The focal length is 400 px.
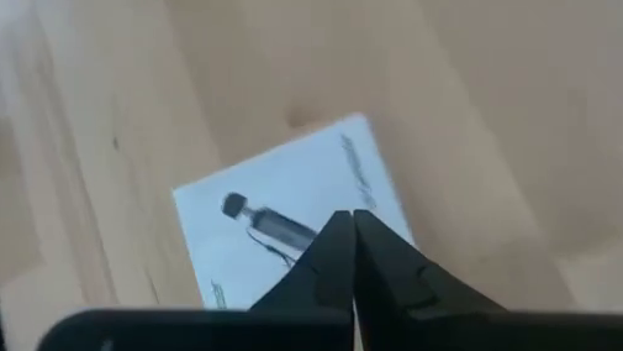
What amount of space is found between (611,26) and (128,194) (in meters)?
0.28

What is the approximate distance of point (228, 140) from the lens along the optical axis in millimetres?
234

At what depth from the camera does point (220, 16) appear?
24.5cm

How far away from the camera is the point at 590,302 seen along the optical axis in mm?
181

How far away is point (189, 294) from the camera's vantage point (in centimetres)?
22.8

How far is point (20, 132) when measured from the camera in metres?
0.27

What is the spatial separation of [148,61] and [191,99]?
0.04 m

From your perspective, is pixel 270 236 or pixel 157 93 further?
pixel 157 93

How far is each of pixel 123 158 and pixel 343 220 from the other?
0.20 metres

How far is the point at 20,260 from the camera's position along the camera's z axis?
25.9 cm

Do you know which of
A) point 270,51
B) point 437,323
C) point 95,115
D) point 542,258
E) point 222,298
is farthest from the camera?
point 95,115

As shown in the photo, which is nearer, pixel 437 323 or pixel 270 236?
pixel 437 323

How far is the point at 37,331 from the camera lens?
0.25 m

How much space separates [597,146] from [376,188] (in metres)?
0.11

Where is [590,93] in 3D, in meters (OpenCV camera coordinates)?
(0.135, -0.040, 0.191)

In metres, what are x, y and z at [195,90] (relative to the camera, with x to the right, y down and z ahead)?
(-0.071, -0.052, 0.243)

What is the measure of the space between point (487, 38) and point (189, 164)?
0.588 ft

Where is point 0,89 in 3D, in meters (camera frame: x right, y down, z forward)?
(-0.222, -0.061, 0.281)

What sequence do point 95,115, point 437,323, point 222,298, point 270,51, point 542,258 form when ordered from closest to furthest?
point 437,323, point 542,258, point 222,298, point 270,51, point 95,115

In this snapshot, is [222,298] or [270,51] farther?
[270,51]

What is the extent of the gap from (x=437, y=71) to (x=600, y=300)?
0.13 m

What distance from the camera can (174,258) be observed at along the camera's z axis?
0.765ft

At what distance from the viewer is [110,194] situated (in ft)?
0.82
